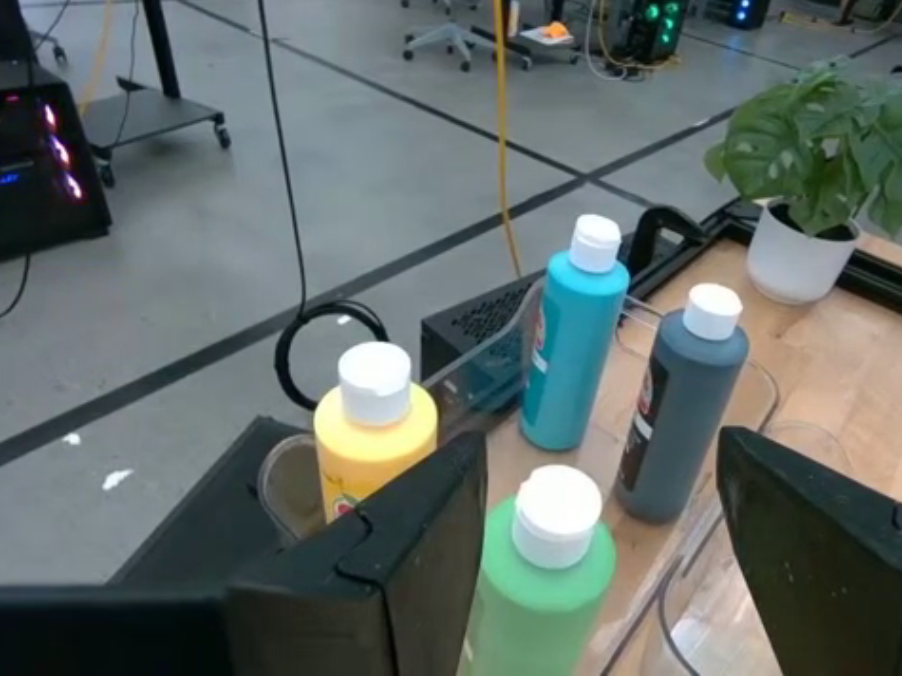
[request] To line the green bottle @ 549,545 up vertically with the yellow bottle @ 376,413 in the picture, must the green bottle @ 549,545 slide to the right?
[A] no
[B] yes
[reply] A
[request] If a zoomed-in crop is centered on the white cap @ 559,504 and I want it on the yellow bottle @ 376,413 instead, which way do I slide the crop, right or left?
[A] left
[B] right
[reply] A
